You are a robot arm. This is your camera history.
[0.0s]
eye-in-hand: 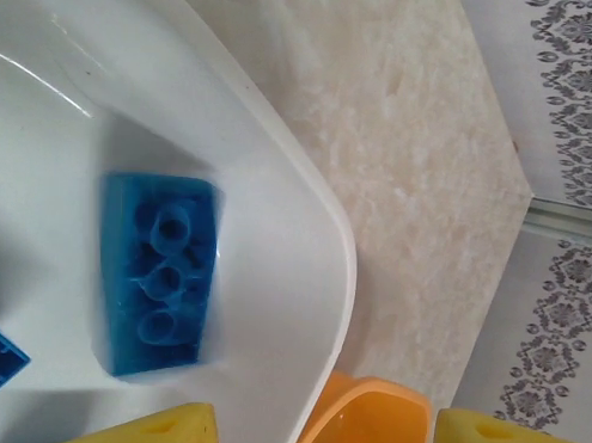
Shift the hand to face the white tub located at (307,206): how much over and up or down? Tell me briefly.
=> About 0.6 centimeters to the left and 2.1 centimeters up.
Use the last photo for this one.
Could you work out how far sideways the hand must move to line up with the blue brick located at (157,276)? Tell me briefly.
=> Roughly 5.7 centimeters to the left.
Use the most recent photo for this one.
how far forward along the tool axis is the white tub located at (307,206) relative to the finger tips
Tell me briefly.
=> Approx. 7.3 centimeters.
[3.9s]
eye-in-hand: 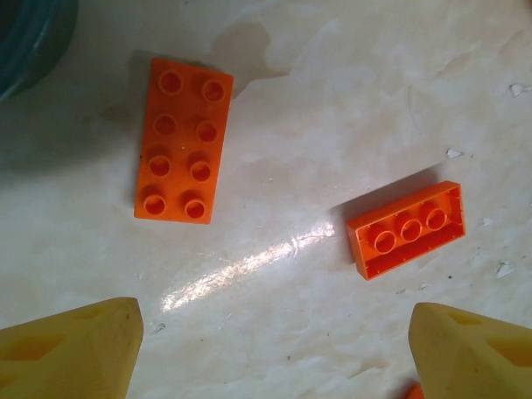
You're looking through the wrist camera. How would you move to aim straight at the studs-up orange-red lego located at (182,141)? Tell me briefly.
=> Translate 3.8 centimeters to the left and 3.0 centimeters up.
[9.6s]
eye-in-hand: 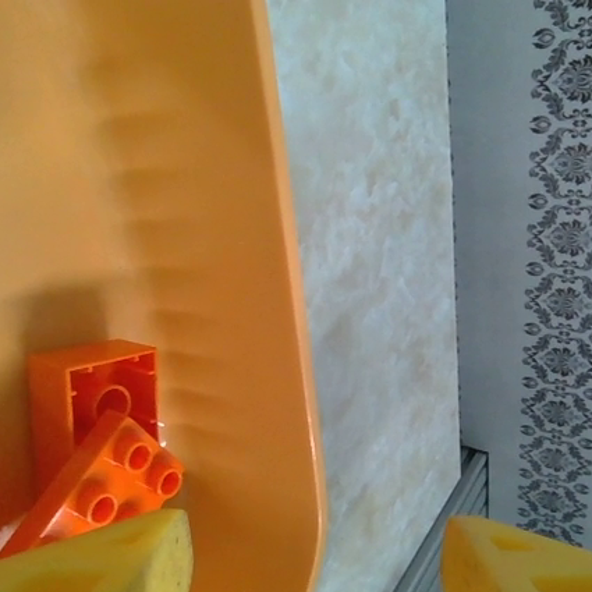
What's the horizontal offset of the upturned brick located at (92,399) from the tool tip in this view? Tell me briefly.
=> About 6.4 centimeters to the left.
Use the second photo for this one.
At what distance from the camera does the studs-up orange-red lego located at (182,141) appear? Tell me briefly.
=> Maybe 13.8 centimeters.
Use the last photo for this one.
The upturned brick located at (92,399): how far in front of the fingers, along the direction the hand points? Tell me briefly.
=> That'd be 6.2 centimeters.
